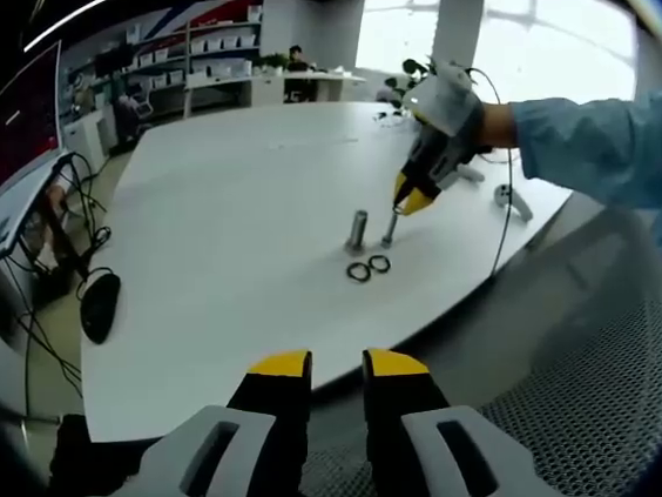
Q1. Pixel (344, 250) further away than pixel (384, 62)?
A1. nope

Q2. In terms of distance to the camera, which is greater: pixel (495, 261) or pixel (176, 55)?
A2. pixel (176, 55)

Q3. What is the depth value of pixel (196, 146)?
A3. 65 cm

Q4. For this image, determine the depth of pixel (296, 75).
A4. 264 cm

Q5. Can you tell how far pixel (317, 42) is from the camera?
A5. 408 cm

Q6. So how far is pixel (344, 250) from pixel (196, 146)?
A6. 61 cm

